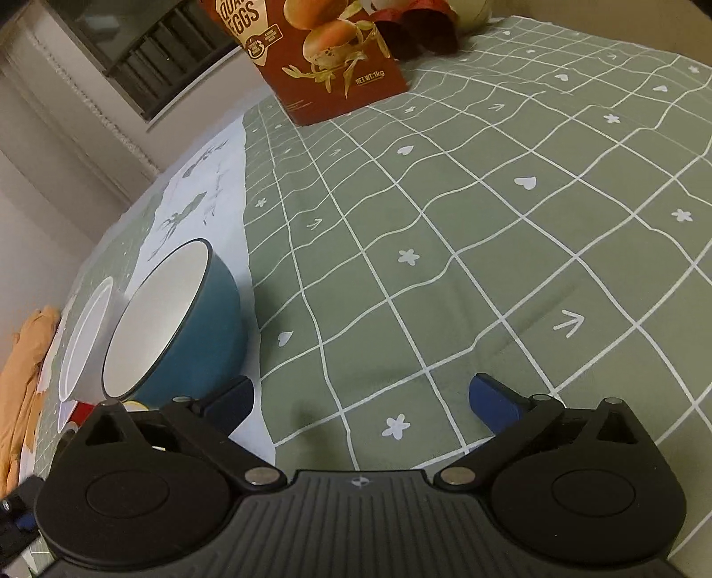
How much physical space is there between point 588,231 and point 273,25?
18.20 inches

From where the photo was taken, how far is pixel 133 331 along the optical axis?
0.231 m

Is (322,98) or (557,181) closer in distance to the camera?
(557,181)

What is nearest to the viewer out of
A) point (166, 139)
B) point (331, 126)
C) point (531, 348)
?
point (531, 348)

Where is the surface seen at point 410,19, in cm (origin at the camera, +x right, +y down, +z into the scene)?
(7.2, -41.5, 35.3)

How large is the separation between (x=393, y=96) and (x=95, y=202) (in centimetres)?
228.3

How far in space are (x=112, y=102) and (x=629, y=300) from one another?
2529 mm

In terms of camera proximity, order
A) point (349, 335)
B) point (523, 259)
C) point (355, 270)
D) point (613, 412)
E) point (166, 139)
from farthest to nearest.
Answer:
point (166, 139), point (355, 270), point (349, 335), point (523, 259), point (613, 412)

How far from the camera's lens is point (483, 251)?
16.7cm

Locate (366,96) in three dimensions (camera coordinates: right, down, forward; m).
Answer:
(0.007, -0.273, 0.382)

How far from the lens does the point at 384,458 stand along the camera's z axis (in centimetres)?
13.2

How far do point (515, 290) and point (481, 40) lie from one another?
1.495 ft

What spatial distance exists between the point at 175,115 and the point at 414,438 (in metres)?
2.280

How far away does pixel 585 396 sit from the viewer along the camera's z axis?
0.343ft

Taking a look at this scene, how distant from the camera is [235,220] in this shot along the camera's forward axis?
358 millimetres

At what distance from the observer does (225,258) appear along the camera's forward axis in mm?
317

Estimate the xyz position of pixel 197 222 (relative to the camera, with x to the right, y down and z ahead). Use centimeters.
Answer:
(-24.4, -11.9, 44.4)

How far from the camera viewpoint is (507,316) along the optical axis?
0.464 feet

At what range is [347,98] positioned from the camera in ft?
1.280

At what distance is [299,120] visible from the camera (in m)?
0.457

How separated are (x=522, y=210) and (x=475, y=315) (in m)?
0.071

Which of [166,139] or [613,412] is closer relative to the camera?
[613,412]

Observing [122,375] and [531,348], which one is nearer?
[531,348]
